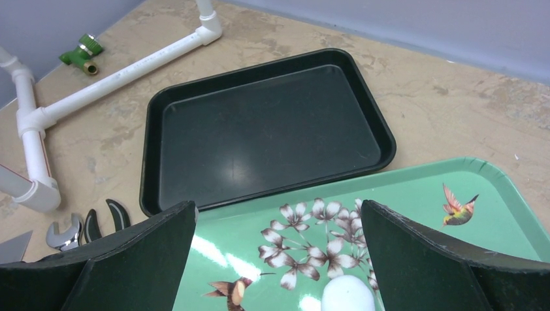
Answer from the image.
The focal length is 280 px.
Query: What distance separates the spot at <515, 202> from the camera? Answer in a sentence.
Result: From where the picture was taken, the spot at <515, 202> is about 307 millimeters away.
Query: Give me the depth of the spot at <68, 83>. Answer in a sentence.
Result: Seen from the camera, the spot at <68, 83> lies at a depth of 574 millimeters.
Query: Find the distance between the spot at <414, 268> and the camera. Answer in a sentence.
Result: In this image, the depth of the spot at <414, 268> is roughly 88 millimeters.
Query: Which is the more distant of the spot at <100, 23> and the spot at <254, 26>? Answer in a sentence.
Result: Of the spot at <100, 23> and the spot at <254, 26>, the one with the larger depth is the spot at <100, 23>.
